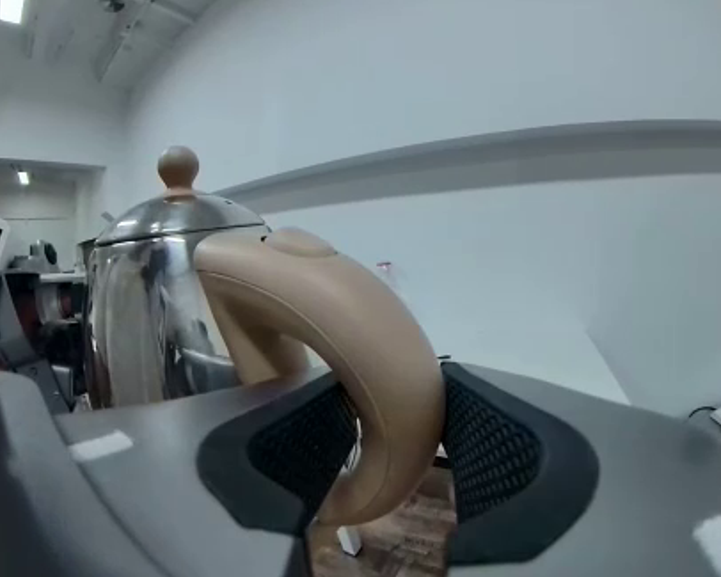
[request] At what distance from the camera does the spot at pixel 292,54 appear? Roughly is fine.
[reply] Looks like 0.96 metres.
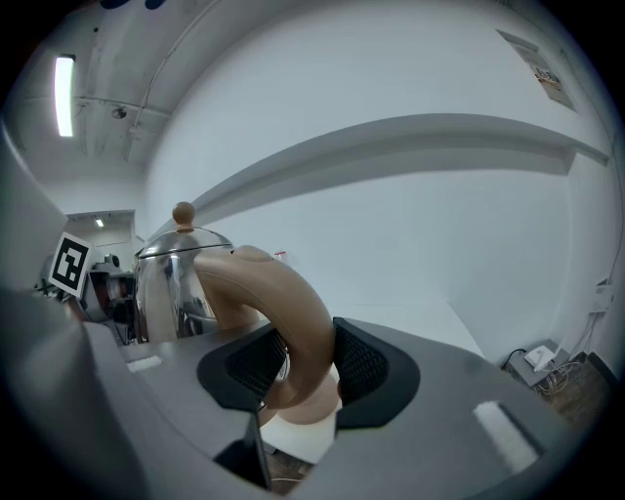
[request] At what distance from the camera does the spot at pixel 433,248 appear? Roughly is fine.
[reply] Looks like 0.47 metres.
